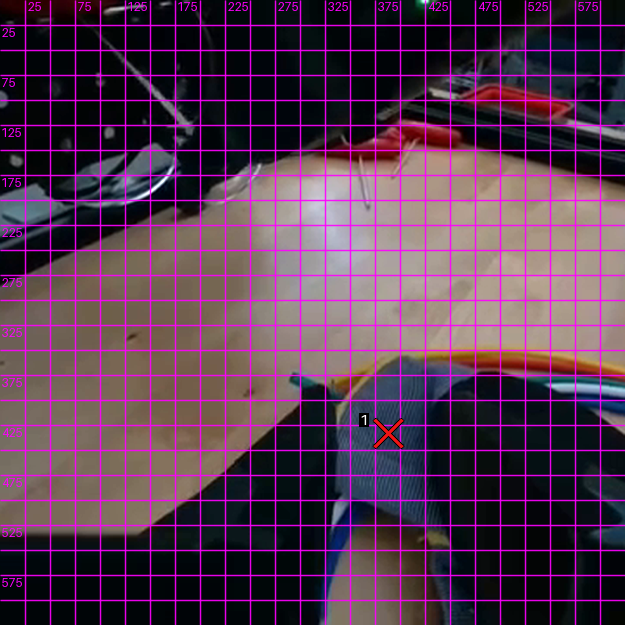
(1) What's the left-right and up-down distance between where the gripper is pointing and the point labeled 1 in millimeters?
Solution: right by 8 millimetres and down by 51 millimetres
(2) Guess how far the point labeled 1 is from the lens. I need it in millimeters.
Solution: approximately 199 millimetres
